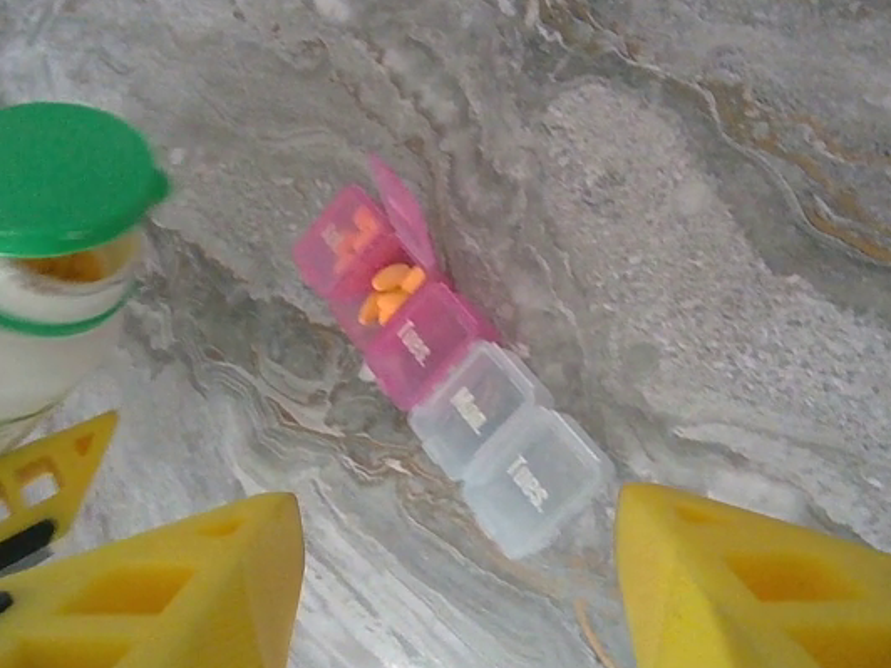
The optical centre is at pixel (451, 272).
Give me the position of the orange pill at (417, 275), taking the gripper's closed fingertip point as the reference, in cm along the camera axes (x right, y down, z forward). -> [-1.4, -3.4, 15.3]
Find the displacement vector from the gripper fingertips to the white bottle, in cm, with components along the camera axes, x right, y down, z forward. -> [-7.3, -4.9, 2.0]
